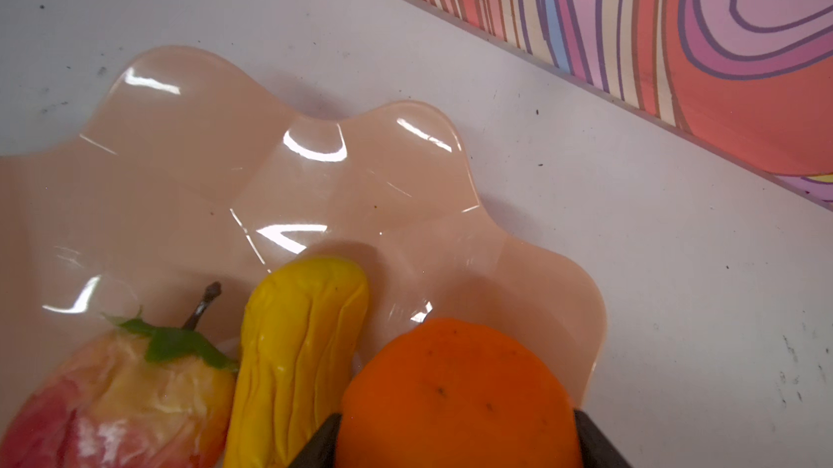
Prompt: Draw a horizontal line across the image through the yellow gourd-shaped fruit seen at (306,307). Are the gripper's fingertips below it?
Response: Yes.

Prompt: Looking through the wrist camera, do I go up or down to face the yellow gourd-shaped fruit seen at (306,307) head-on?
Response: Up.

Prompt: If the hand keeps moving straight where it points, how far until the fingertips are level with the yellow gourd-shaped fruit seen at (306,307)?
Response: 3.7 cm.

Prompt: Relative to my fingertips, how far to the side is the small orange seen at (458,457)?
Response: 0.2 cm right.

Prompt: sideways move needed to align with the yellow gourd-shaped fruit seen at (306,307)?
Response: 5.1 cm left.

